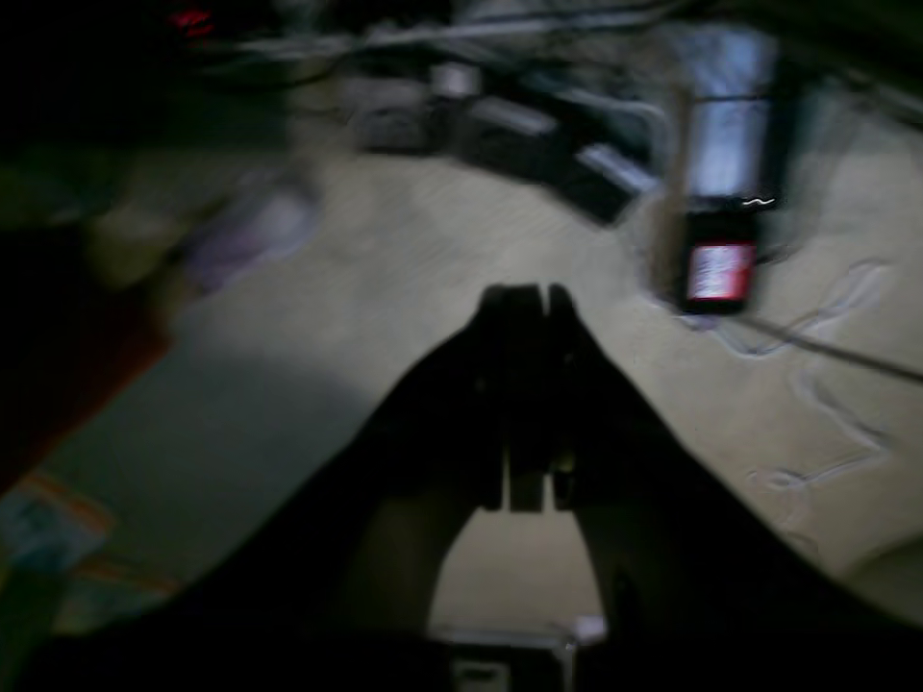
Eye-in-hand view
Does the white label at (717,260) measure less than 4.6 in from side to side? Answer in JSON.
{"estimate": true}

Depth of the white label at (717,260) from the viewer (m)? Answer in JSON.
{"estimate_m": 0.652}

